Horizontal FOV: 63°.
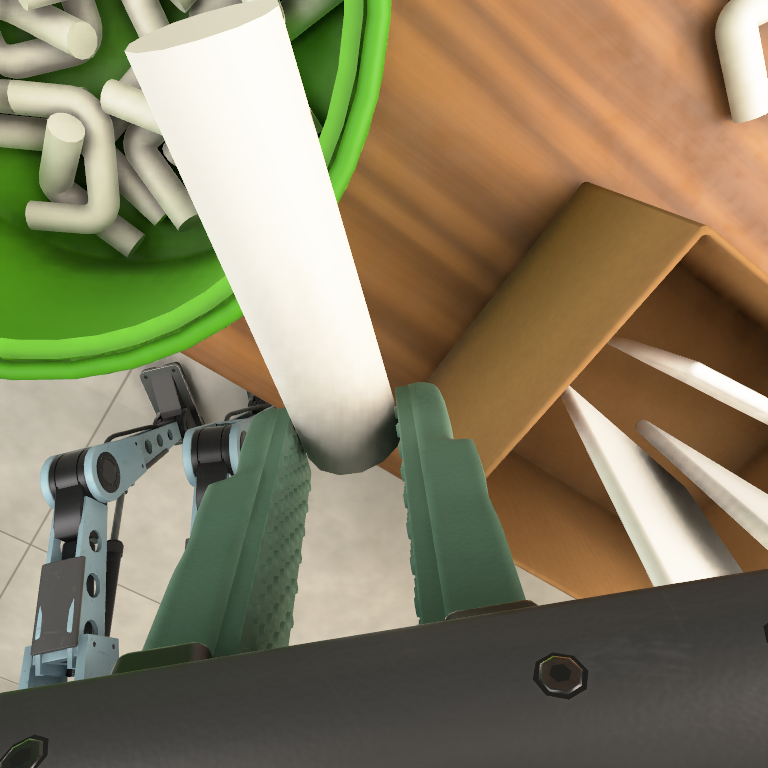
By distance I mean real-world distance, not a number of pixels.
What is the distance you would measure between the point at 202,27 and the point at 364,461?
0.288ft

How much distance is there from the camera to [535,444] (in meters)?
0.672

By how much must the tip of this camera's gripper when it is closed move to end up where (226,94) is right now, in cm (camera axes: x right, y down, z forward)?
(-1.4, -5.3, -6.4)

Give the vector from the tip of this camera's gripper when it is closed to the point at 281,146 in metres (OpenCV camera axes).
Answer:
(-0.008, -0.048, -0.057)

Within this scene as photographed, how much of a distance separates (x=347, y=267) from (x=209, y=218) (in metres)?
0.026

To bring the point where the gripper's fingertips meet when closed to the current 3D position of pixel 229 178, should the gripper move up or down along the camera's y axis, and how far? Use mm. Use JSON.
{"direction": "up", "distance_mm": 43}

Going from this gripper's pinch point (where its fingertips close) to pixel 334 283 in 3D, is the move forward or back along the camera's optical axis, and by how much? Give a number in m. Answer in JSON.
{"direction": "back", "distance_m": 0.039}

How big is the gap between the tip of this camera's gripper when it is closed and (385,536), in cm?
151.6

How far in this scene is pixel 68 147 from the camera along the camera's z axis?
0.472m

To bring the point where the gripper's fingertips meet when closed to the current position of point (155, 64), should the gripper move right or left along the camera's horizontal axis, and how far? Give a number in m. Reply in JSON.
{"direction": "left", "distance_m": 0.024}

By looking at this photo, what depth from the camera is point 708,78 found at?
1.745 feet

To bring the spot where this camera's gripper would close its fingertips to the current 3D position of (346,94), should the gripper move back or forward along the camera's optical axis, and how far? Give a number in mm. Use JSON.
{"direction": "forward", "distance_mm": 181}

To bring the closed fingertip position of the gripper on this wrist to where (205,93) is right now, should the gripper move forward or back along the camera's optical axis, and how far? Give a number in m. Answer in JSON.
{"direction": "back", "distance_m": 0.065}

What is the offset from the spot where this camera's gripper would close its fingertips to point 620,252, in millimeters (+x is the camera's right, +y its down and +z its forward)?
(173, -103, 280)

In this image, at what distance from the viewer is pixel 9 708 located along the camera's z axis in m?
0.064

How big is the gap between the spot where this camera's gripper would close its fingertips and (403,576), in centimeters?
160.7

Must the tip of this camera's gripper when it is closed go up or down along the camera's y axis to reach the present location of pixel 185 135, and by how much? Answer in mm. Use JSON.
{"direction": "up", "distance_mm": 49}

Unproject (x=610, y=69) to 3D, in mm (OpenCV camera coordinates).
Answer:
(192, -267, 527)

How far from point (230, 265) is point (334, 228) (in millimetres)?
19

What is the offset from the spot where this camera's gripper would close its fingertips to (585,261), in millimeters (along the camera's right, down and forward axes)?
(161, -105, 319)
